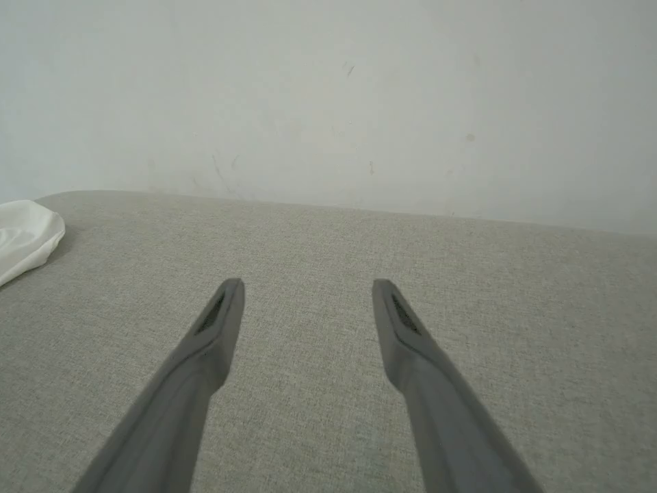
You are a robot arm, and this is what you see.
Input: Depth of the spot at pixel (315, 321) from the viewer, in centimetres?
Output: roughly 22.5 cm
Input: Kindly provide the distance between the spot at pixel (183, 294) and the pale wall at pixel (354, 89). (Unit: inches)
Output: roughly 13.1 in
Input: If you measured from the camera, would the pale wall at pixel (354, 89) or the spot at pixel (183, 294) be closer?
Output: the spot at pixel (183, 294)
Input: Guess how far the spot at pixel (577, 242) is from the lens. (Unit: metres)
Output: roughly 0.309 m
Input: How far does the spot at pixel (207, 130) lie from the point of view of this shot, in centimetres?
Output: roughly 53.3 cm
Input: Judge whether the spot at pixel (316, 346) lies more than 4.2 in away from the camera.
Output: yes
